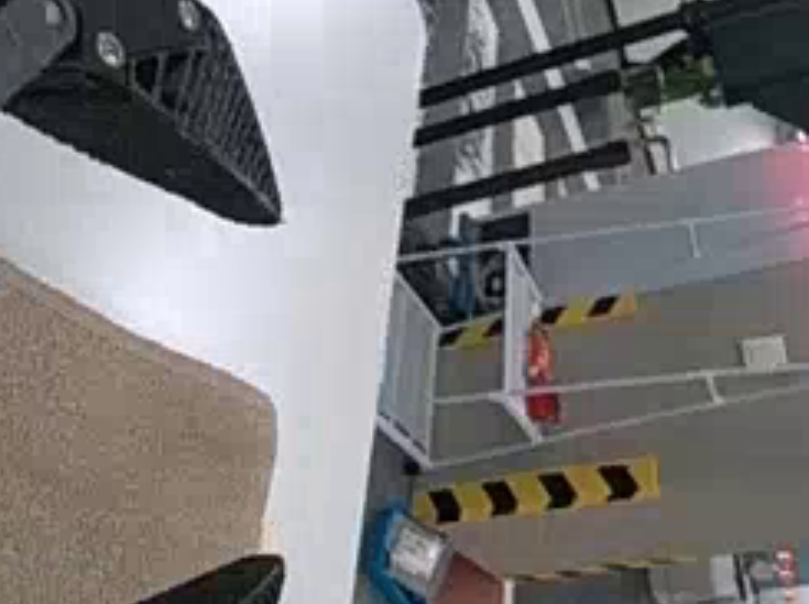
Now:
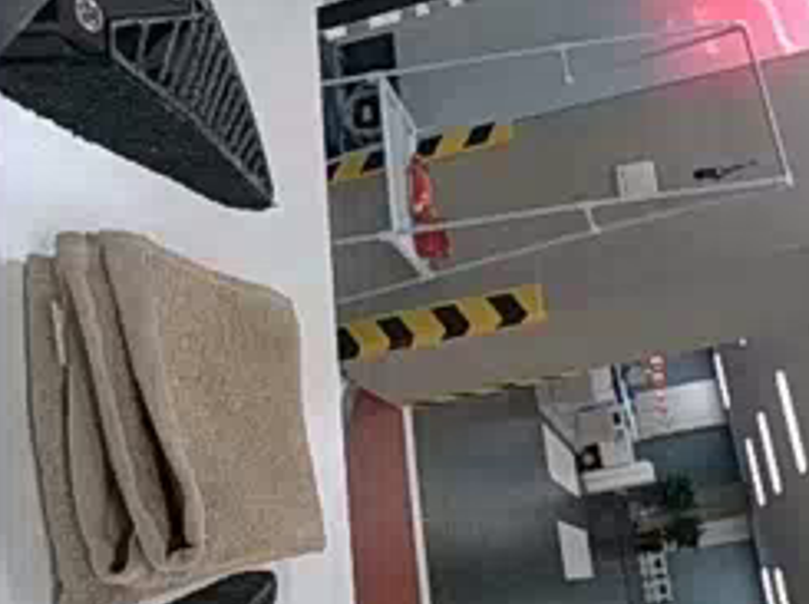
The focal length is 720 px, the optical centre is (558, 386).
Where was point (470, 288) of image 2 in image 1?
[581, 457]
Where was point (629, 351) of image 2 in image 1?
[752, 537]
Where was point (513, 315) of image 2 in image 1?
[624, 488]
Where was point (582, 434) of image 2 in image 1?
out of view
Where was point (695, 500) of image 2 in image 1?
out of view
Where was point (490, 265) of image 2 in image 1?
[603, 433]
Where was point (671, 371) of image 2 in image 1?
[801, 568]
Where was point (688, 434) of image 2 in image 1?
out of view
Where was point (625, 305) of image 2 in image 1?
[748, 486]
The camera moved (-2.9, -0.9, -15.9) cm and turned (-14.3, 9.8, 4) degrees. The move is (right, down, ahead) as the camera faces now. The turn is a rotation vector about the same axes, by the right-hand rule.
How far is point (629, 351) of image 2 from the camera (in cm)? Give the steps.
Same point in image 1: (752, 537)
Lens distortion: small
Corrected for the turn = (752, 537) rotated by (14.3, -9.8, -4) degrees = (625, 344)
Parallax in y = 344 − 351 = -7 px, too small to triangulate
Depth by eye ≈ 282.3 cm
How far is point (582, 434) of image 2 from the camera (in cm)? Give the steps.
Same point in image 1: out of view, so can't triangulate
Depth by eye ≈ 908.6 cm
